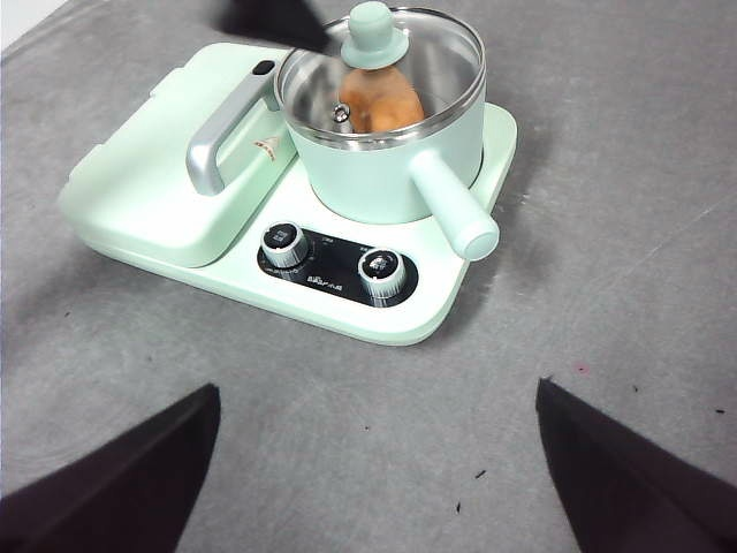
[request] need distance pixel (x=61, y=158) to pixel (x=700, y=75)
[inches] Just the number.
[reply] 28.5
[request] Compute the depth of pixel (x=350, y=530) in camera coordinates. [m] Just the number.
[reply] 0.341
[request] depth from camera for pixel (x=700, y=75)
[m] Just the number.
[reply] 0.540
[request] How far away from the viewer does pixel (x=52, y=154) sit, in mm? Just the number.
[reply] 635
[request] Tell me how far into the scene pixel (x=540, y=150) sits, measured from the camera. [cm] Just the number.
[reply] 51.3
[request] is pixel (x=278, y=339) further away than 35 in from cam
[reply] No
